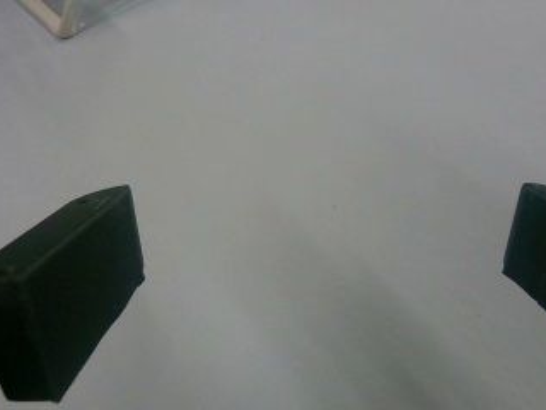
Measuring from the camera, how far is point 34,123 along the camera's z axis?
0.744 feet

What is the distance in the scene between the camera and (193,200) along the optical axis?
0.181m

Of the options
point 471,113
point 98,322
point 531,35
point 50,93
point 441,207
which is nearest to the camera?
point 98,322

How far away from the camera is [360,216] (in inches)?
6.41

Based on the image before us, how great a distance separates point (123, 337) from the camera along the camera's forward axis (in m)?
0.151

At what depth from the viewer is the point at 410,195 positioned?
16.4 centimetres

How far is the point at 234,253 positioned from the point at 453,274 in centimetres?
9.1

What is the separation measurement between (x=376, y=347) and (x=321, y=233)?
2.02 inches

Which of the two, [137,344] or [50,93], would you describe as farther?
[50,93]

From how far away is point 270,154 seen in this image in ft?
0.620

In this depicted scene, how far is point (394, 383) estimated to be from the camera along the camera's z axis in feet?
0.416

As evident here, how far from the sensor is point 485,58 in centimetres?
20.3

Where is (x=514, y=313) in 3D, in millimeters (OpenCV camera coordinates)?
(90, 40, 132)

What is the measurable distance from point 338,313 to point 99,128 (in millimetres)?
168

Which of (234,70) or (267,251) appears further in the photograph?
(234,70)

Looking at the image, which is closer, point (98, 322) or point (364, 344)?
point (98, 322)

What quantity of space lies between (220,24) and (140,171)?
12.7 centimetres

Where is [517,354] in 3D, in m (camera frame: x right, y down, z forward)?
(0.086, 0.053, 0.125)

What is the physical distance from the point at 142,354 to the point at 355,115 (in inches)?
5.88

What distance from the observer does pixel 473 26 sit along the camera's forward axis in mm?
220

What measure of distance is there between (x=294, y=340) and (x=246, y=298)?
2.6cm

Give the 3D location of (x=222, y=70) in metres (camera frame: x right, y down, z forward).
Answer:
(-0.030, -0.082, 0.229)

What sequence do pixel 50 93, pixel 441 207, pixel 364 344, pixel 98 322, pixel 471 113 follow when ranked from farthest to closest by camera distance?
1. pixel 50 93
2. pixel 471 113
3. pixel 441 207
4. pixel 364 344
5. pixel 98 322
